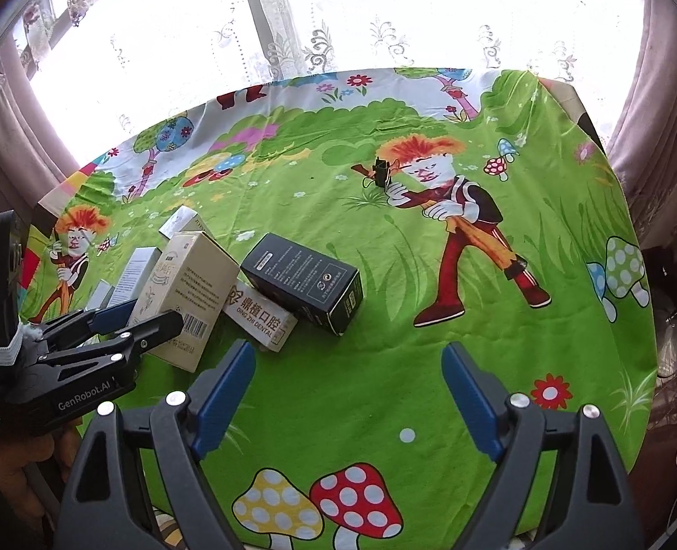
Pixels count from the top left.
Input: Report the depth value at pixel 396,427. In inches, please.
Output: approx. 6.1 inches
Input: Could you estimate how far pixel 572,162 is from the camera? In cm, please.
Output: approx. 17.5 centimeters
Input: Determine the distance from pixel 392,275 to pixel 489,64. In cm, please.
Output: approx. 52.1 centimeters
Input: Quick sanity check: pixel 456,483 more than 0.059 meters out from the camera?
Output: yes
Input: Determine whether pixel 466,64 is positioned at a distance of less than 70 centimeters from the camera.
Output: yes
